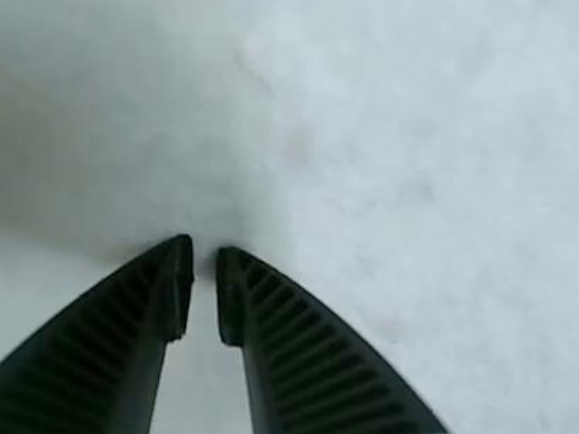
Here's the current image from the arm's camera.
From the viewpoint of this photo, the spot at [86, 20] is 12 centimeters away.
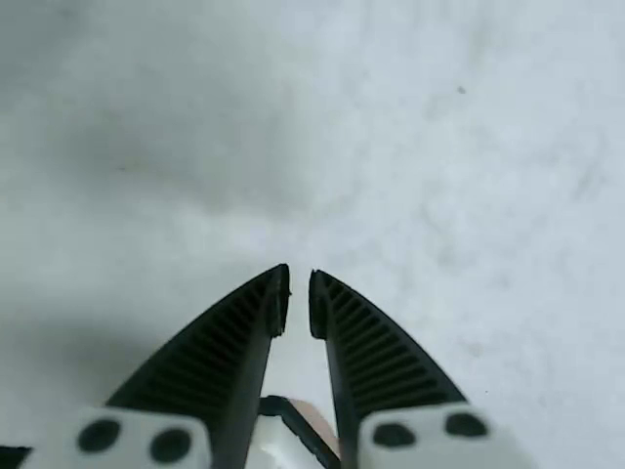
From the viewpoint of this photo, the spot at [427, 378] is 9 centimeters away.
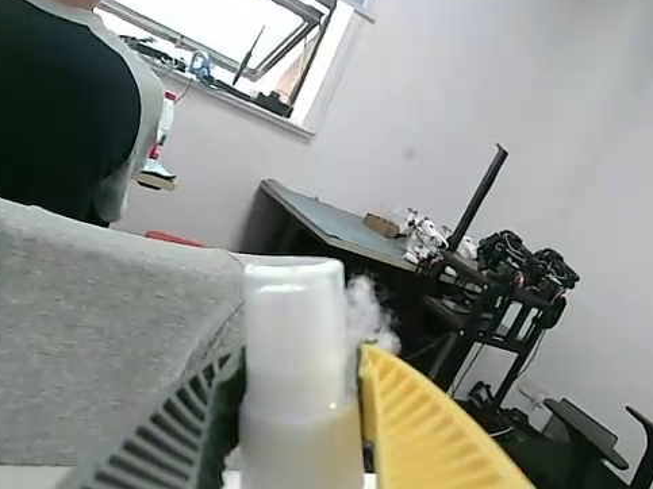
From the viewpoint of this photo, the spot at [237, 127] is 229 centimeters away.
